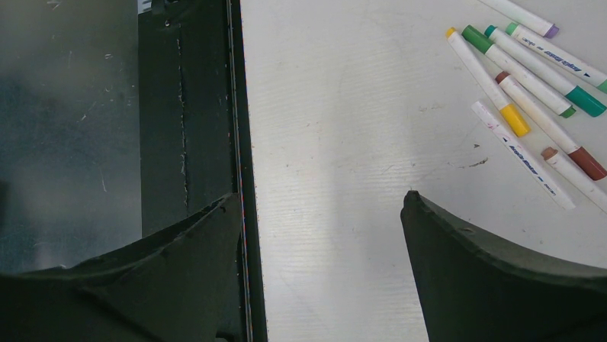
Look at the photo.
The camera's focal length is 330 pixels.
> Do the gripper's fingertips sit within 100mm of the purple-capped marker at <537, 24>, measured in a straight line?
A: Yes
B: No
B
> Direction to move the yellow marker at <502, 101> so it's aligned with the gripper (right/left, image frame)?
A: right
B: left
B
> Looking at the frame, which way is the brown cap at <582, 158> from the purple-capped marker at <537, 24>, up or down?
A: down
B: up
A
> On screen, is the brown cap at <582, 158> positioned down or up compared with the yellow marker at <502, 101>?
A: up
B: down
B
> Is my hand over to the left of the brown cap at <582, 158>?
A: Yes
B: No
A
